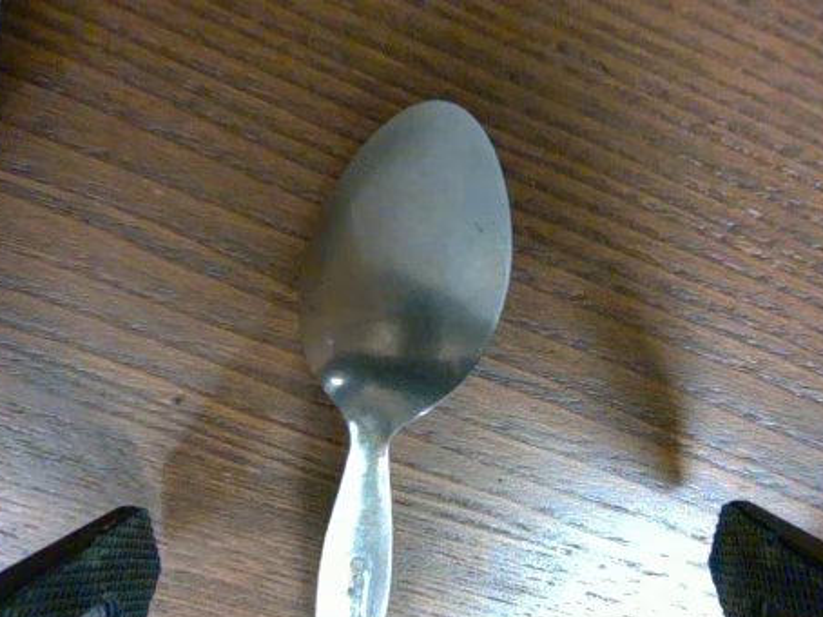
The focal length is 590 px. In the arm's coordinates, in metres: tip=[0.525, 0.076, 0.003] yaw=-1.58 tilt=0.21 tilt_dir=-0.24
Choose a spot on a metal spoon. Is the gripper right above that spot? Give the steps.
Metal spoon: pixel (406, 271)
Going straight down, the gripper lands at: (431, 511)
Error right in the image ≈ -0.003 m
Error up in the image ≈ 0.044 m
Image right, in the arm's axes = (cos(yaw), sin(yaw)) = (cos(-1.58), sin(-1.58)) = (-0.009, -1.000)
Image up, in the arm's axes = (-sin(yaw), cos(yaw)) = (1.000, -0.009)
Move = error right × image right + error up × image up = -0.003 × (-0.009, -1.000) + 0.044 × (1.000, -0.009) = (0.044, 0.003) m
New position = tip + move = (0.525, 0.076) + (0.044, 0.003) = (0.569, 0.079) m
Length of the move = √(0.044² + 0.003²) = 0.044 m
Lined up (within 0.02 m)? 0.044 ≥ 0.02, so no
